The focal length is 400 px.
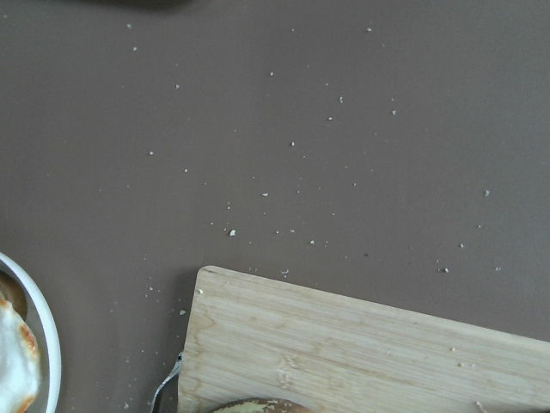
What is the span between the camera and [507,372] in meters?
0.22

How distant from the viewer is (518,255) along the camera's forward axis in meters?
0.24

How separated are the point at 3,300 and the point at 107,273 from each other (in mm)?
81

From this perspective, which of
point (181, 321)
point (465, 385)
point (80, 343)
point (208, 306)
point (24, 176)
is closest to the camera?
point (465, 385)

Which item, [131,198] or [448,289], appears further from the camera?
[131,198]

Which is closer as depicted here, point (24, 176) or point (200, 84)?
point (200, 84)

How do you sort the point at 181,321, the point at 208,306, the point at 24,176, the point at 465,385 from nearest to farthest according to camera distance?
the point at 465,385 → the point at 208,306 → the point at 181,321 → the point at 24,176

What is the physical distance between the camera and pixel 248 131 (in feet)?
0.95

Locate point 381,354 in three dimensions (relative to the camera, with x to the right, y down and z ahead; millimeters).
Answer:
(64, 90, 241)

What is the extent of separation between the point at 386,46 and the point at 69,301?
0.31 m

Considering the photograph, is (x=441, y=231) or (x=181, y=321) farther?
(x=181, y=321)

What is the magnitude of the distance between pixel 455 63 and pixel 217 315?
0.747 feet

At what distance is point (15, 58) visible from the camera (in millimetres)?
346

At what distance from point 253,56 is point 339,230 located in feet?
0.46

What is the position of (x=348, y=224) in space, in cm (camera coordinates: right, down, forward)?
(4.9, 1.3, 26.7)

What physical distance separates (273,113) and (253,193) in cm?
5.9

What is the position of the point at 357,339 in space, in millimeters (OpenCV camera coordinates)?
(50, 83, 245)

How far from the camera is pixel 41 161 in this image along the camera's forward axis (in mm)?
332

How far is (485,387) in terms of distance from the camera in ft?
0.74

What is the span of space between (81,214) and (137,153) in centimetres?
6.9

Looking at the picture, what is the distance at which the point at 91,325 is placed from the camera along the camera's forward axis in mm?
311

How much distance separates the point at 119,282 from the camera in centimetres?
30.7

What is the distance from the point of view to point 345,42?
0.902 ft
